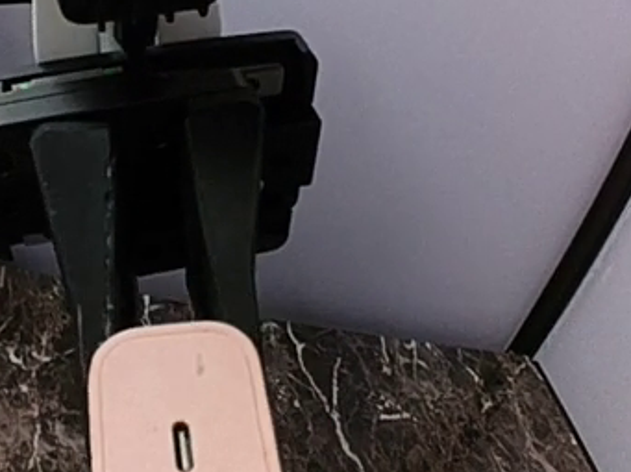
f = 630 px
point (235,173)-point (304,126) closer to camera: Point (235,173)
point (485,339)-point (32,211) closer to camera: Point (32,211)
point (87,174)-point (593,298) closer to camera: Point (87,174)
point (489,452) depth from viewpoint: 64 centimetres
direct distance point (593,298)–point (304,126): 71 centimetres
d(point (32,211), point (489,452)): 60 centimetres
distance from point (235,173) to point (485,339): 79 centimetres
